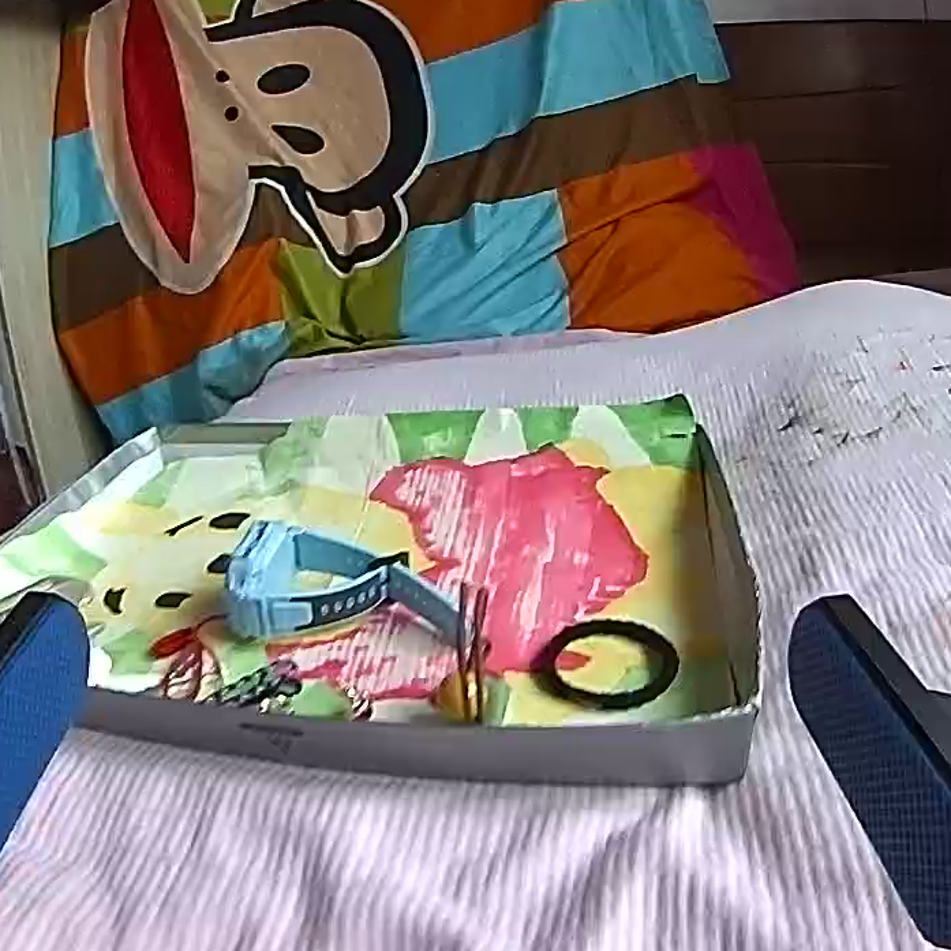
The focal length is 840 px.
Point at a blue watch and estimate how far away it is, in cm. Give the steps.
Position in the image: (274, 554)
Edges: (226, 577), (433, 586)
Apparent size = √((433 - 226)² + (586 - 577)²) = 207 px
Physical size ≈ 8.8 cm
Distance from the camera = focal length · physical size / apparent size = 840 · 8.8 / 207 = 35.7 cm
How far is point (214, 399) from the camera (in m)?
1.364
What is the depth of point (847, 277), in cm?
153.3
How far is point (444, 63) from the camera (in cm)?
152.4
